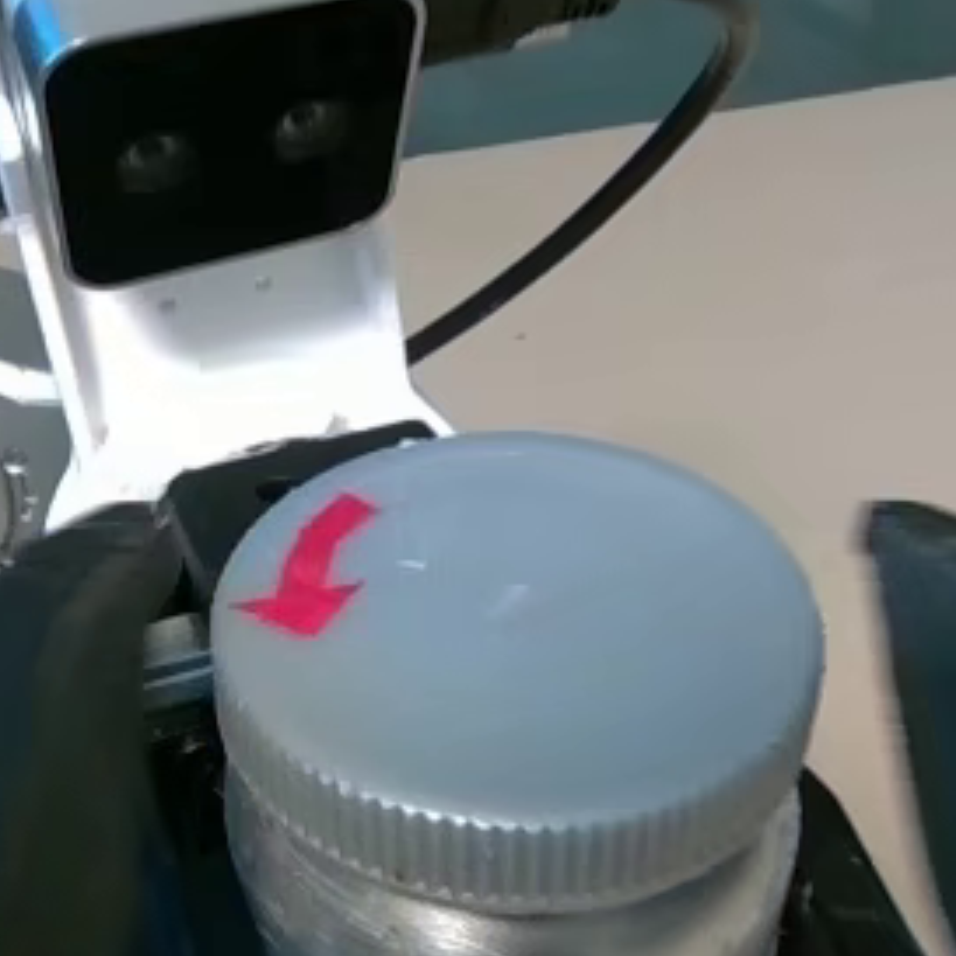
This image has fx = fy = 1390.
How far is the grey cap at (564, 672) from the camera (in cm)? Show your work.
Real span ≈ 5.0 cm
Opposite edges: (218, 672), (821, 672)
Span in pixels = 821 − 218 = 603 px
Distance from the camera = focal length × real span / span in pixels = 1390 × 5.0 / 603 = 11.5 cm
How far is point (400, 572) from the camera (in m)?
0.125
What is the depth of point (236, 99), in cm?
16.4
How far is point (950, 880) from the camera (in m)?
0.110
